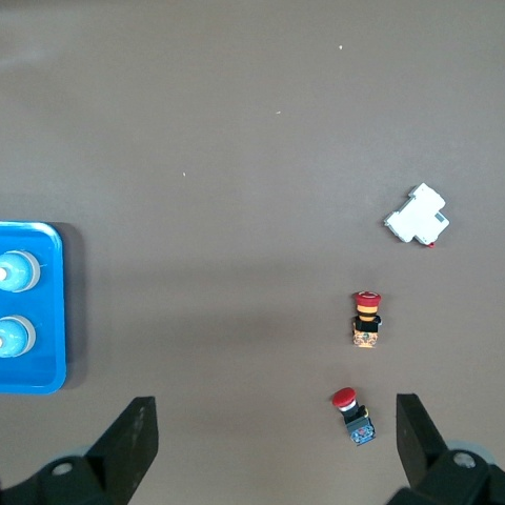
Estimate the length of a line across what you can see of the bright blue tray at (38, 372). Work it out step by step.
Real size ≈ 26.1 cm
Opposite edges: (15, 222), (15, 392)
Apparent size = 392 - 222 = 170 px
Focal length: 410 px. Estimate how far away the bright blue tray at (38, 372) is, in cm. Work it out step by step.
Distance from the camera = focal length × real size / apparent size = 410 × 26.1 / 170 = 62.9 cm
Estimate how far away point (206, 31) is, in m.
0.588
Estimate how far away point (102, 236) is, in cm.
62.3
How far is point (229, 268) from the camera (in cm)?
61.8
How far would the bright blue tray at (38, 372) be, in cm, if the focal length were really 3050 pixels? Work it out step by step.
Distance from the camera = focal length × real size / apparent size = 3050 × 26.1 / 170 = 468.3 cm
